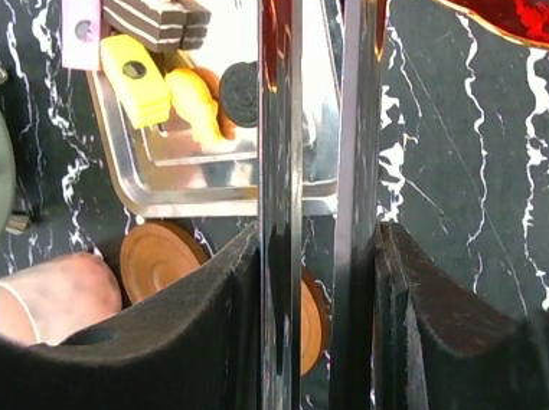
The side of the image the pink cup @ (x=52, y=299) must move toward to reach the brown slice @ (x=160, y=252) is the right.
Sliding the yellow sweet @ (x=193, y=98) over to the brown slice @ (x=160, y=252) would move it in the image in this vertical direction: down.
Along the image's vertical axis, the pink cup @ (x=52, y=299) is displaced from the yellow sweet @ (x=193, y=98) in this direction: down.
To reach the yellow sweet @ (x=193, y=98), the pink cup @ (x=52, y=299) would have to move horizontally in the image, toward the right.
